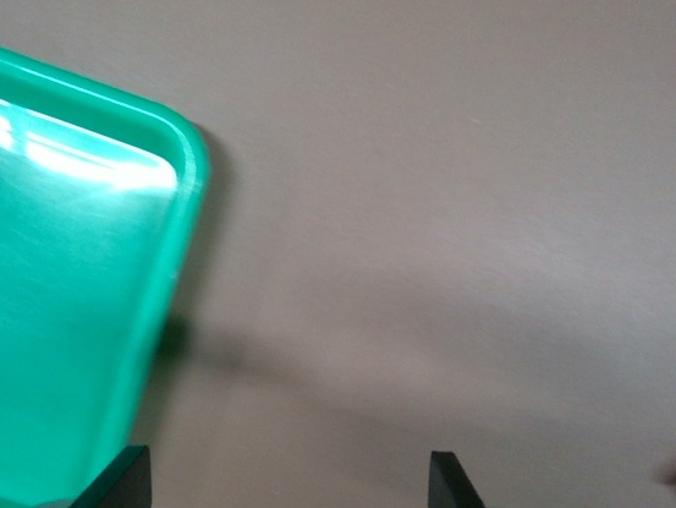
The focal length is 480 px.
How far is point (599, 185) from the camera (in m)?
0.248
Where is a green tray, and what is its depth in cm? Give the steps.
Pixel: (65, 180)
Endpoints: (66, 72), (66, 498)
Apparent size = 498 - 72 = 426 px
True size ≈ 22.7 cm
Depth = focal length * true size / apparent size = 480 * 22.7 / 426 = 25.6 cm
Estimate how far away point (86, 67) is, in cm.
23.8
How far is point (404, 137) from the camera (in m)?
0.244
